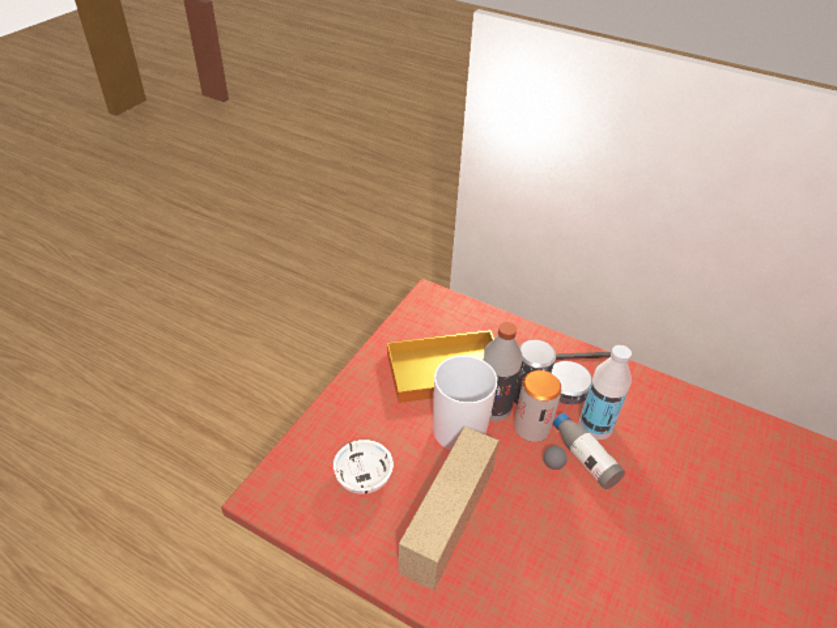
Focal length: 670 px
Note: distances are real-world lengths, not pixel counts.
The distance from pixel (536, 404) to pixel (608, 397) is 12.0 centimetres.
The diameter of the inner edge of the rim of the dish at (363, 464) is 8.9 centimetres.
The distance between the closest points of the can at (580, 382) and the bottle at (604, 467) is 4.3 centimetres.
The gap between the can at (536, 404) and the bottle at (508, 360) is 1.3 centimetres.
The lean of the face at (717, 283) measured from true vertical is 0 deg.
